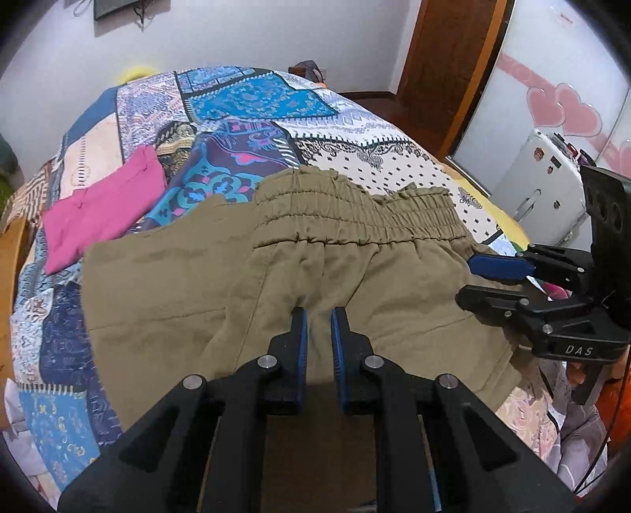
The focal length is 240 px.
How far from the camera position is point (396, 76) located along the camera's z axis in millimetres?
1716

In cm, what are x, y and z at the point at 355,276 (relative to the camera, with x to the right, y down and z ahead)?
(2.0, 1.2, 12.8)

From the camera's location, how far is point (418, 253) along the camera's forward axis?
0.143 metres

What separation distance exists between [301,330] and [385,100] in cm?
242.5

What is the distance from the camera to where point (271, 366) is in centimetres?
7.5

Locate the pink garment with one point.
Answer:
[103, 209]

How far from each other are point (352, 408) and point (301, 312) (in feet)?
0.175

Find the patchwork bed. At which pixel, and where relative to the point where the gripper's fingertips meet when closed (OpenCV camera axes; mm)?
(252,95), offset (-128, -352, 267)

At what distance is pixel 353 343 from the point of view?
0.295 feet

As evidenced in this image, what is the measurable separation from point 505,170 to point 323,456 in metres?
1.403

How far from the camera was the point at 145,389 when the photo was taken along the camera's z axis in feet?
0.272

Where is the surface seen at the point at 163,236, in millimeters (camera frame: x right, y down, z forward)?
(-101, -12, 137)

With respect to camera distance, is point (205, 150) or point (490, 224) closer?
point (205, 150)

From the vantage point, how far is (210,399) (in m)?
0.061

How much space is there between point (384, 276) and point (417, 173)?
23.9 centimetres

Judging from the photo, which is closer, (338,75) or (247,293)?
(247,293)

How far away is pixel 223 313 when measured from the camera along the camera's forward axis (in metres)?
0.114

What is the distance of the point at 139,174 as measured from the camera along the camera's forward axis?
0.282m

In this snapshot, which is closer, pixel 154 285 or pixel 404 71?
pixel 154 285
